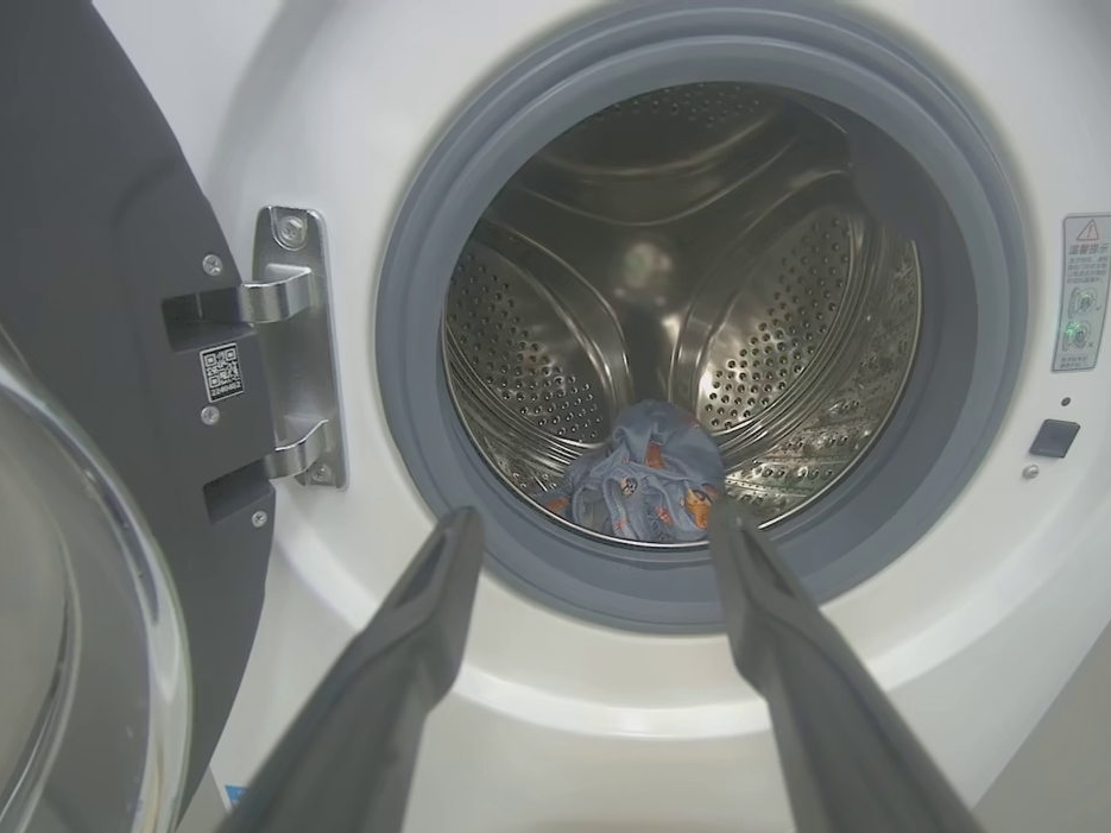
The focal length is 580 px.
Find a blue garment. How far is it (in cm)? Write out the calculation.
Pixel: (636, 491)
Edges: (603, 447), (699, 539)
Apparent size = sqrt((699 - 603)^2 + (539 - 447)^2) = 133 px
Real size ≈ 10.5 cm
Distance from the camera = focal length * real size / apparent size = 580 * 10.5 / 133 = 45.8 cm
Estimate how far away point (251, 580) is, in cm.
24.9
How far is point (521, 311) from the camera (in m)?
0.570
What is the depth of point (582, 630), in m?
0.356
